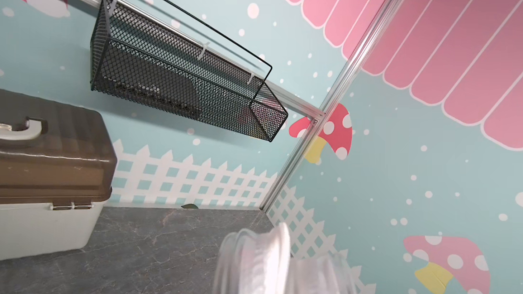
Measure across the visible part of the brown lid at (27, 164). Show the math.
True size ~ 17.7 cm
Edges: (27, 96), (27, 202)
Apparent size = 202 - 96 = 106 px
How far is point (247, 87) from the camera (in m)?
0.649
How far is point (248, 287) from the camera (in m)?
0.074
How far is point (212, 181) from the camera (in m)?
0.811
